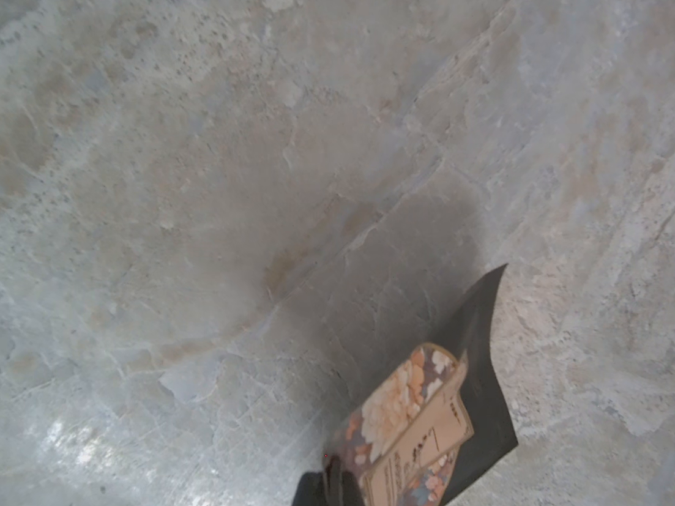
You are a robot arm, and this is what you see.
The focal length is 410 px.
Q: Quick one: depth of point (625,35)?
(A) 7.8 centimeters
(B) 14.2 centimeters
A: B
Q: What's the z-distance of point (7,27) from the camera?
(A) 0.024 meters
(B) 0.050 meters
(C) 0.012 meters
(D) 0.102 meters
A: D
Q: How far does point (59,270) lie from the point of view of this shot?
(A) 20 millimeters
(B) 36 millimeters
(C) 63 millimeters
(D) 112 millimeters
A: D
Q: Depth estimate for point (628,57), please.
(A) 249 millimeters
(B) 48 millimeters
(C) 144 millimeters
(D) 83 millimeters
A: C
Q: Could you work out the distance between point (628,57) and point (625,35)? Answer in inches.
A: 0.3 inches
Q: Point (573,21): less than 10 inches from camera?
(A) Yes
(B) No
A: A
